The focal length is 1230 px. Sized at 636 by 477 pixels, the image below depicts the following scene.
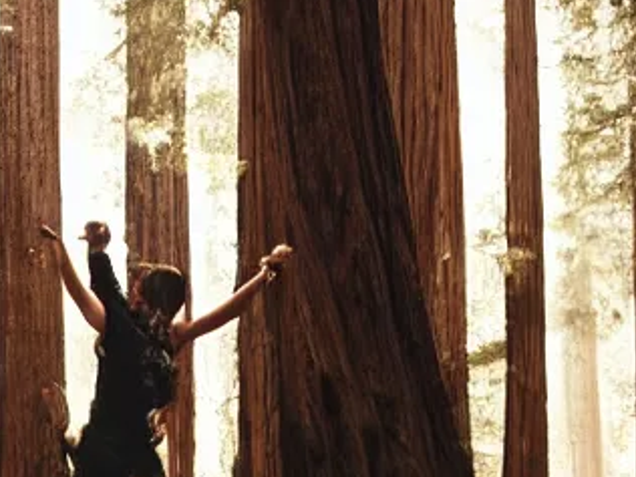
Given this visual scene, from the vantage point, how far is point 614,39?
52.5 feet

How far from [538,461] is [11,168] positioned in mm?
6335

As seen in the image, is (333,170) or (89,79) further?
(89,79)

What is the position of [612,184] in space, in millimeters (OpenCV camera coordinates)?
(3314, -601, 14186)

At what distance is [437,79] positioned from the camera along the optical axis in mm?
10877

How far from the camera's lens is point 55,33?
36.7ft

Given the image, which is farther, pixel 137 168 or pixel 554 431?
pixel 554 431

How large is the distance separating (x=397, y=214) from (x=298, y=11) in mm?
1294

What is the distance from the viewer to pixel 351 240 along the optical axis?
693 cm

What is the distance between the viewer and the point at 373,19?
736cm

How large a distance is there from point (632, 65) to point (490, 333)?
15678 mm

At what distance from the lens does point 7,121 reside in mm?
10499

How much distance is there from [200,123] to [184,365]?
2.38 metres

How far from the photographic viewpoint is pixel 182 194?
13.4 m

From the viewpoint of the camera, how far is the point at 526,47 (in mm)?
14533

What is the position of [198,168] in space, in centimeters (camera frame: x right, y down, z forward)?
(-114, -66, 1171)

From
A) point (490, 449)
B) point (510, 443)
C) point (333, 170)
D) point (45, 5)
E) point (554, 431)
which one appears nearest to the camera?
point (333, 170)

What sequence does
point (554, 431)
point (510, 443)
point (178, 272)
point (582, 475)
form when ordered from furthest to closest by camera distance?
point (554, 431) → point (582, 475) → point (510, 443) → point (178, 272)

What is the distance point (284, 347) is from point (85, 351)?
3875 cm

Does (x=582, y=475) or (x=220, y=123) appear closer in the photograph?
(x=220, y=123)

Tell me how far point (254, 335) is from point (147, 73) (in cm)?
484

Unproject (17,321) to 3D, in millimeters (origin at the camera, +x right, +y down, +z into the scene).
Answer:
(-2447, 669, 9896)

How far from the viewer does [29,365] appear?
388 inches
